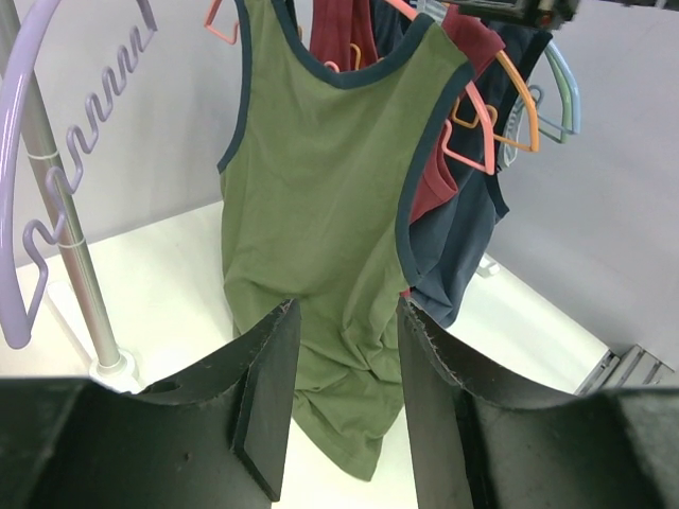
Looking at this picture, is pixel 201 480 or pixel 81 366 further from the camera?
pixel 81 366

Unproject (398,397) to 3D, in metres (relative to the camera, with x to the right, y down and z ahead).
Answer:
(0.079, 0.208, 0.608)

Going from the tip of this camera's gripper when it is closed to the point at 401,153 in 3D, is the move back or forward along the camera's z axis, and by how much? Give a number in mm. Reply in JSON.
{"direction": "forward", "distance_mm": 291}

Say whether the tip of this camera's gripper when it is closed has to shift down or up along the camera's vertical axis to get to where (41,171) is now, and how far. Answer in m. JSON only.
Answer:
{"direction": "up", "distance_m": 0.087}

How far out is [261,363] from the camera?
8.9 cm

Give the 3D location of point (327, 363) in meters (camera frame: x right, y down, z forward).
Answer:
(-0.025, 0.155, 0.597)

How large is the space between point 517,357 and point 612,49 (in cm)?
50.8

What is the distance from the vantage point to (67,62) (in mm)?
548

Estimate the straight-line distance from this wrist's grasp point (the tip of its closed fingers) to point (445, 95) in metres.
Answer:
0.315

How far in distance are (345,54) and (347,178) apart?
0.156m

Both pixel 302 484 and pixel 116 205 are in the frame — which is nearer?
pixel 302 484

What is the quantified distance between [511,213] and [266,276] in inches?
20.72

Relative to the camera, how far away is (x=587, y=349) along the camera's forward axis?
751 mm

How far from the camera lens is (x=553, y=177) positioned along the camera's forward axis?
0.759 m

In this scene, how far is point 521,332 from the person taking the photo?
2.459 ft

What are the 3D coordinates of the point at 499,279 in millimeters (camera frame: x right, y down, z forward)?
(314, 49, 839)

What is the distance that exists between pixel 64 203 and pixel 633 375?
0.875m

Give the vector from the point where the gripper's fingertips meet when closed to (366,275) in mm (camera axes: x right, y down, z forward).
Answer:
(28, 7, 394)

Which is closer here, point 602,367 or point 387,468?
point 387,468

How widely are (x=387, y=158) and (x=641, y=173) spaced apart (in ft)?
1.558

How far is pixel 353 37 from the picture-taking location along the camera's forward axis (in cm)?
50.7

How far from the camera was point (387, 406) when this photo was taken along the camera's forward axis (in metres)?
0.602

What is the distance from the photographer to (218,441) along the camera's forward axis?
60 mm

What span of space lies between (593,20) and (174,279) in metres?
0.781

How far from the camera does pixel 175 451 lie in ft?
0.175

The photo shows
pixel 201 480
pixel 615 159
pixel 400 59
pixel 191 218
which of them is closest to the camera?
pixel 201 480

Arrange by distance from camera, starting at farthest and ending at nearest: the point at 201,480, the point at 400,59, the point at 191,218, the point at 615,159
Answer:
1. the point at 191,218
2. the point at 615,159
3. the point at 400,59
4. the point at 201,480
